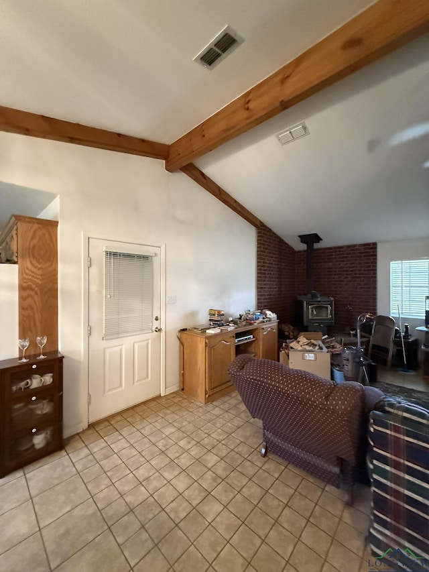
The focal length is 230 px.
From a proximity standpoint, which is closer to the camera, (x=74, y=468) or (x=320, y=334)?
(x=74, y=468)

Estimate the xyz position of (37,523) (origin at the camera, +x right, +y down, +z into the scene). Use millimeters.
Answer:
(-1128, 1509, 1474)

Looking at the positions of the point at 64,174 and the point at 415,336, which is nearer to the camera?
the point at 64,174

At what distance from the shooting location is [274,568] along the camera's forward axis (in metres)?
1.23

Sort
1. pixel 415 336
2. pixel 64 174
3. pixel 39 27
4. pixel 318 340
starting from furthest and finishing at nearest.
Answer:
pixel 415 336 > pixel 318 340 > pixel 64 174 > pixel 39 27

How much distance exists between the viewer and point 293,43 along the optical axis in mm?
1679

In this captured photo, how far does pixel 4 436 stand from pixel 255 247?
4336mm

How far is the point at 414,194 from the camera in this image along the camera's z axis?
3.31 meters

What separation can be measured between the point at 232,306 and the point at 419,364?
11.7 feet

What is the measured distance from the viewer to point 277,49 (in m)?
1.71

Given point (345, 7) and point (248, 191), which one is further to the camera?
point (248, 191)

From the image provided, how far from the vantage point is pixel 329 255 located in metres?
5.57

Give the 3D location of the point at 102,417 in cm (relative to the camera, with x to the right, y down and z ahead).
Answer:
(-126, 148, 262)

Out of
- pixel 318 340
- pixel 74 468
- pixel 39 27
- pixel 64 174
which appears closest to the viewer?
pixel 39 27

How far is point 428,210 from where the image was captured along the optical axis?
363 cm

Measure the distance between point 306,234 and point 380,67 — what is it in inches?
135

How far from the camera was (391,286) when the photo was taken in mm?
4832

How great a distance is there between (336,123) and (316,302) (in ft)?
11.0

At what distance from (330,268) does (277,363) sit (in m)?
4.68

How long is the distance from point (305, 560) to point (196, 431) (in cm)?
131

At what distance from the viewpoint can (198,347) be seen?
9.96 feet

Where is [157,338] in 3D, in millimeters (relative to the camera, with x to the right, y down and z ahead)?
(-756, 707, 3092)

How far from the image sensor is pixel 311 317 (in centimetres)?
494
